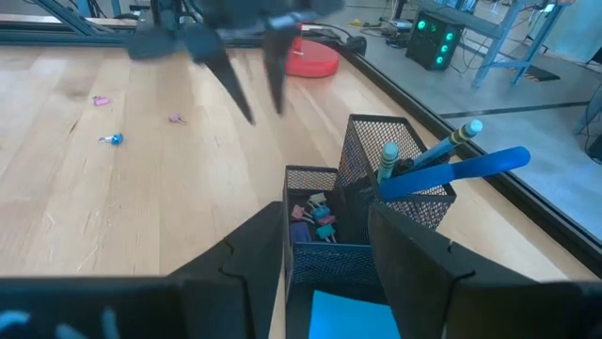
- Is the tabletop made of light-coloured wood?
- Yes, the tabletop is light-coloured wood.
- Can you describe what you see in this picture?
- A black mesh desk organizer holding small colorful clips and blue stick-like items stands on a wooden table, with gripper fingers in view and workshop equipment behind.
- Which of point column 254, row 57 or point column 202, row 104 is the shorter distance from the camera?
- Pretty sure it's point column 202, row 104.
- The point at column 451, row 169 or the pencil at column 388, row 162: which one is farther away from the camera?
- Probably the pencil.
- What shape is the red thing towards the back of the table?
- Roughly round and flat
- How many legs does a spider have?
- A spider has eight legs.
